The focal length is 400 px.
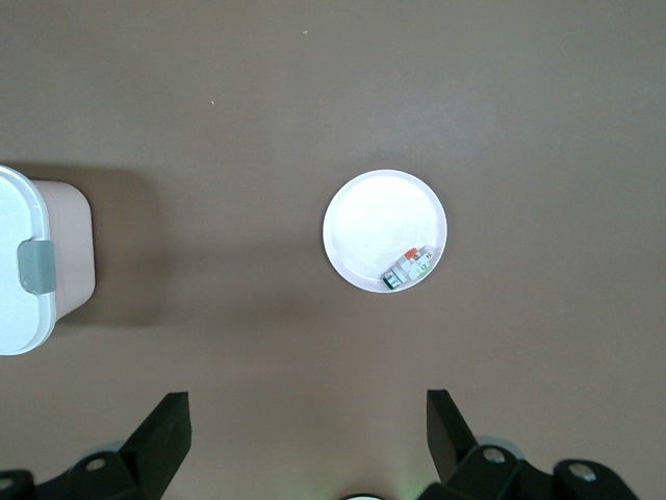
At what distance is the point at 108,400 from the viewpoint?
0.678m

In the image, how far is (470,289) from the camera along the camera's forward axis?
627 millimetres

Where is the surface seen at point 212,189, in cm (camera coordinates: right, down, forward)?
(-18.6, -9.5, 61.1)

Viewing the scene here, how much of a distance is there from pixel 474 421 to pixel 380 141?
480 millimetres

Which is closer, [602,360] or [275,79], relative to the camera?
[275,79]

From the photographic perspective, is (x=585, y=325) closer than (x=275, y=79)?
No

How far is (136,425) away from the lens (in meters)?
0.685

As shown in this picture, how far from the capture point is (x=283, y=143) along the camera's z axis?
1.955 ft

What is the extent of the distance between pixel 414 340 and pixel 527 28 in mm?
482

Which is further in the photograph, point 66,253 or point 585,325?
point 585,325

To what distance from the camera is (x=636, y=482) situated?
2.222ft

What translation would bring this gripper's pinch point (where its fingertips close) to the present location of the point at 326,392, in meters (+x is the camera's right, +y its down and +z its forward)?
(-0.004, 0.172, 0.500)

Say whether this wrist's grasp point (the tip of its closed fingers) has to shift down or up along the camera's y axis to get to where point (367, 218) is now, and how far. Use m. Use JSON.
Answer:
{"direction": "up", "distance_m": 0.110}

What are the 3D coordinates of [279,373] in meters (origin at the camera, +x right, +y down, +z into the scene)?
(-0.092, 0.200, 0.660)

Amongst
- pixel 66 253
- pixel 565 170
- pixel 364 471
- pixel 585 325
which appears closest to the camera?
pixel 66 253

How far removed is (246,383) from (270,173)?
345mm

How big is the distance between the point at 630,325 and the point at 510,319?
18.9 centimetres

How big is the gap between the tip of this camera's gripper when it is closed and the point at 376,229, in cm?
46.4

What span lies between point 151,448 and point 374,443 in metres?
0.632

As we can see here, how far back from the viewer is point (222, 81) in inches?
22.92

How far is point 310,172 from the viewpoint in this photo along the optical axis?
60.2 centimetres

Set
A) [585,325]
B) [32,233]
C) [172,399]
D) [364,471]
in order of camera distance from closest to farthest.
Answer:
[172,399] < [32,233] < [585,325] < [364,471]

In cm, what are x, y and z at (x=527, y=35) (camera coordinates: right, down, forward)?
(26.9, -30.2, 55.9)

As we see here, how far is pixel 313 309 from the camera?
64.0cm

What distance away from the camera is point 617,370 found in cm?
64.3

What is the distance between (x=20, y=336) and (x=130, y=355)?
18.5 cm

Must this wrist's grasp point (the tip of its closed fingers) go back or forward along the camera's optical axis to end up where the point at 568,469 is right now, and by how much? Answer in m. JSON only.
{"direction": "back", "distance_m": 0.067}
